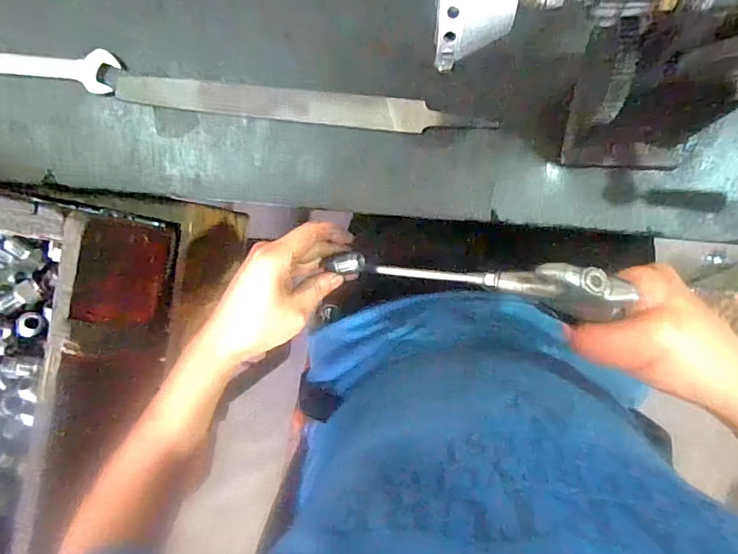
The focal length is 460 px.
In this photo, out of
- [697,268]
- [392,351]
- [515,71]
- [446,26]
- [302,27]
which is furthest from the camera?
[697,268]

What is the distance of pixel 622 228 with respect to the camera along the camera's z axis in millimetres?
349

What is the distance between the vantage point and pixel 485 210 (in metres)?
0.36

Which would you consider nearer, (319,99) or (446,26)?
(446,26)

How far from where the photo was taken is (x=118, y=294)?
1.196ft

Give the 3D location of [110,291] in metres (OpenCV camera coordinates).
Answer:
(-0.202, 0.011, 0.352)

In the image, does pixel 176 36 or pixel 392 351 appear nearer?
pixel 176 36

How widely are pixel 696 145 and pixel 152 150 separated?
416 millimetres

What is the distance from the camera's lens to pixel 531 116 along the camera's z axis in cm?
33.7

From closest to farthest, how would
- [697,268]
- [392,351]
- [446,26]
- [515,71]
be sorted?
[446,26] < [515,71] < [392,351] < [697,268]

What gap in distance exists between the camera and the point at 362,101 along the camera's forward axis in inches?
14.11

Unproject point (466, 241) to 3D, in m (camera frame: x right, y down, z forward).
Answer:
(0.076, -0.028, 0.361)

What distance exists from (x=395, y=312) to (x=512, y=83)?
236mm

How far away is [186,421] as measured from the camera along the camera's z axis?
1.042ft

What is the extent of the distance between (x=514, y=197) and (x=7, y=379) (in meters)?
0.43

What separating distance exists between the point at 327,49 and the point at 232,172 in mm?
123

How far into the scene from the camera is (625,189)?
34.4 centimetres

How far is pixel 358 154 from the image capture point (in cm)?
35.9

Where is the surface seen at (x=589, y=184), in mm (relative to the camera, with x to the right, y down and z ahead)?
(164, -69, 346)

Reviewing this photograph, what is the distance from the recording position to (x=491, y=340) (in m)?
0.43

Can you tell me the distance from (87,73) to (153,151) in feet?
0.27

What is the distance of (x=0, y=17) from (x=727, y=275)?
1136 mm

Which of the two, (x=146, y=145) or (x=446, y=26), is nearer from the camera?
(x=446, y=26)
